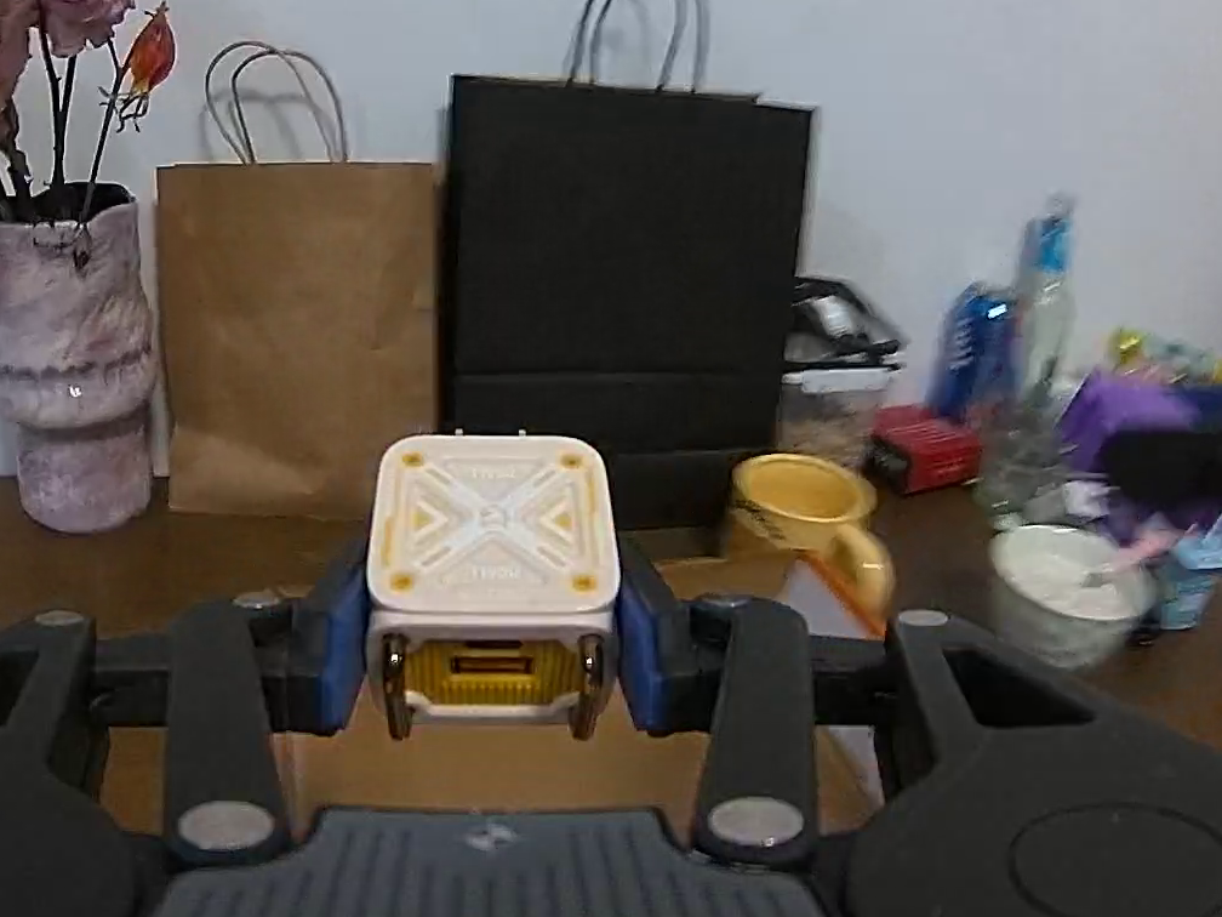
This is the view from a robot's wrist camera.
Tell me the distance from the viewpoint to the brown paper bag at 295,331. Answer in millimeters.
~644 millimeters
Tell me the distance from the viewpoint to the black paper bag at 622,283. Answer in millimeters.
~625 millimeters
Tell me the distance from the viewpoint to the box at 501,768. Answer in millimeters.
~444 millimeters
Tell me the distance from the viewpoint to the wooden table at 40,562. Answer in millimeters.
~581 millimeters
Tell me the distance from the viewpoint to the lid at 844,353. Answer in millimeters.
~684 millimeters
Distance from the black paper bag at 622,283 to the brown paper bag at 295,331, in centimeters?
~23.6 centimeters
